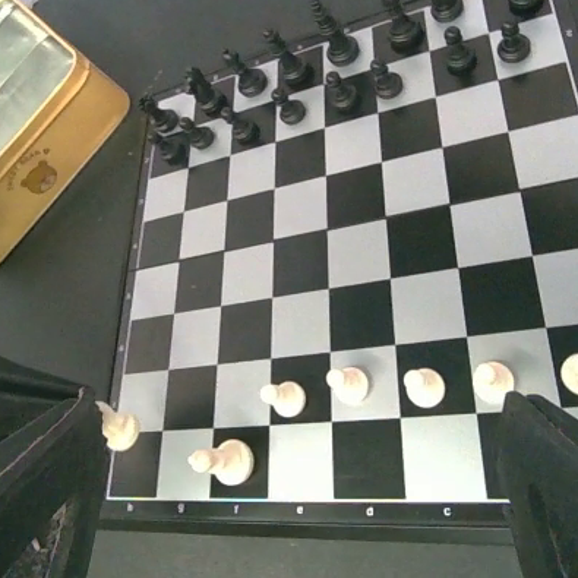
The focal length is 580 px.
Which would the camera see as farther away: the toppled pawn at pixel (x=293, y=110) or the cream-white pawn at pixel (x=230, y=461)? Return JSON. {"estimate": "toppled pawn"}
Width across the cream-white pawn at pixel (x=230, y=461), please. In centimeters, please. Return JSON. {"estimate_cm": 2.3}
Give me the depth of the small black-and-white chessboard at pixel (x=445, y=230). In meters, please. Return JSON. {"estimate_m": 0.267}
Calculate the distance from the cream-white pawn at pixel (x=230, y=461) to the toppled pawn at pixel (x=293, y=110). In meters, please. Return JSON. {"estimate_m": 0.192}
